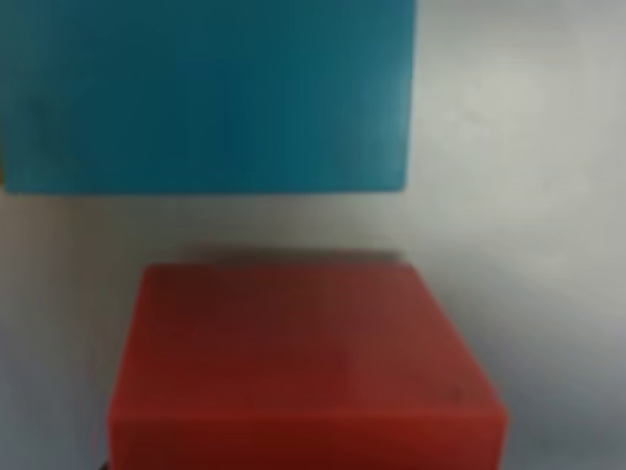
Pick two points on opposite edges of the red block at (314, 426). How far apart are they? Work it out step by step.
Actual size ≈ 4.1 cm
Endpoints: (110, 426), (504, 426)
Size in the image = 504 - 110 = 394 px
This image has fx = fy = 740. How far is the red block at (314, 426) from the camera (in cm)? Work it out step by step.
Distance from the camera = focal length * actual size / size in the image = 740 * 4.1 / 394 = 7.7 cm
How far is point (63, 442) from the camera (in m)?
0.12
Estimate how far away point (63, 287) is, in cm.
11.9
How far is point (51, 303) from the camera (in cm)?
11.9
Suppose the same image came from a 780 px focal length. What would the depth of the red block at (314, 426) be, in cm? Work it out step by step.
Distance from the camera = focal length * actual size / size in the image = 780 * 4.1 / 394 = 8.1 cm
